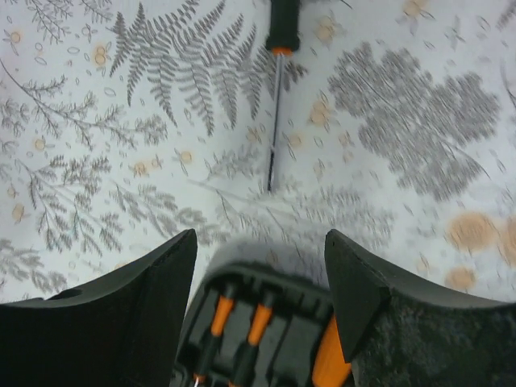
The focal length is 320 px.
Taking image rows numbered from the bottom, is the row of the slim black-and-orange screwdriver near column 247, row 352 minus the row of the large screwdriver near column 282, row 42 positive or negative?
negative

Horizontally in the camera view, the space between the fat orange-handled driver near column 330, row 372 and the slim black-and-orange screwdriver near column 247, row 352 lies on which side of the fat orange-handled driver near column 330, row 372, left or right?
left

